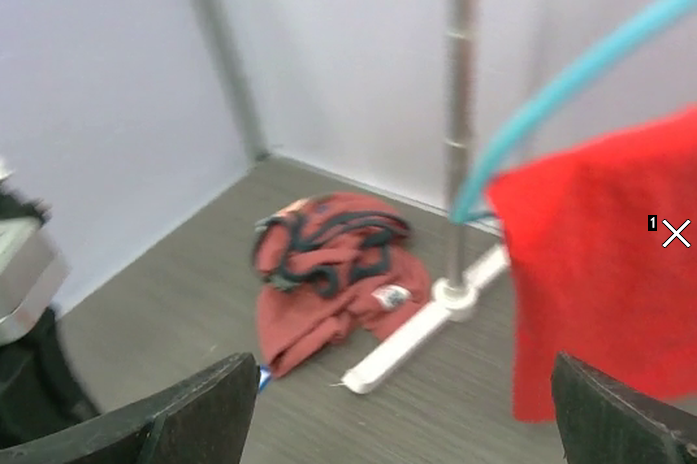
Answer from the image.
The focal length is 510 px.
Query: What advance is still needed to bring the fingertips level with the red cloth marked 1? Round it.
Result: 13 cm
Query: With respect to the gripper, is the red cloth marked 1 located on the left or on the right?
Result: right
